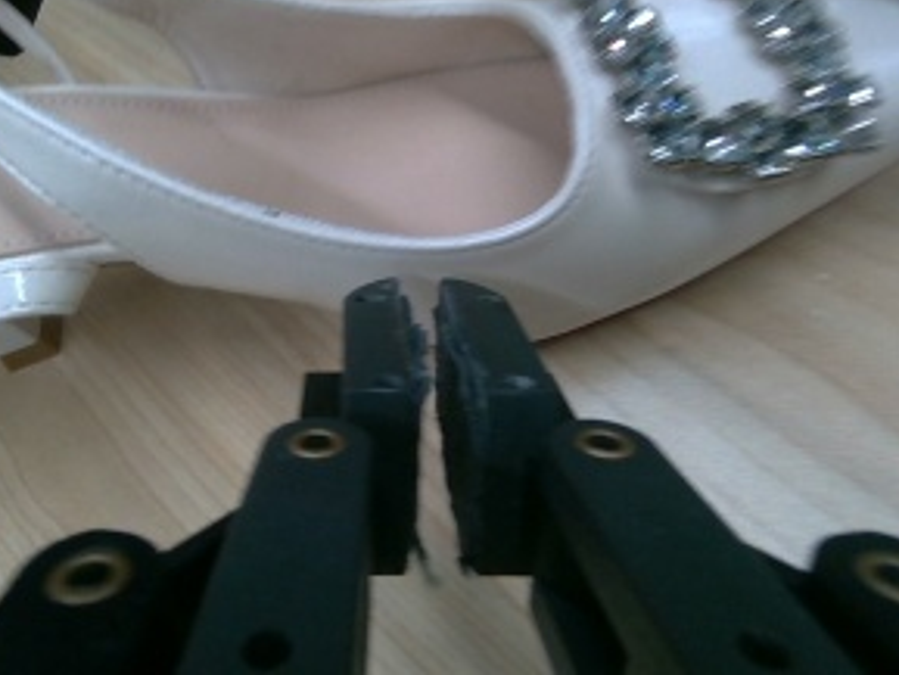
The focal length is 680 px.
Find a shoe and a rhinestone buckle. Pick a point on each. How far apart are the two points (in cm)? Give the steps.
Shoe: at (617, 76), depth ~ 11.1 cm
Rhinestone buckle: at (745, 147), depth ~ 10.5 cm
Offset across the image ~ 2.2 cm
Depth offset = 11.1 - 10.5 = 0.6 cm
Straight-line distance = sqrt(offset across the image**2 + depth offset**2) = sqrt(2.2**2 + 0.6**2) = 2.3 cm
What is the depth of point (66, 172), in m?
0.093
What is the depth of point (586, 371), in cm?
13.4
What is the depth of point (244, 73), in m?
0.159
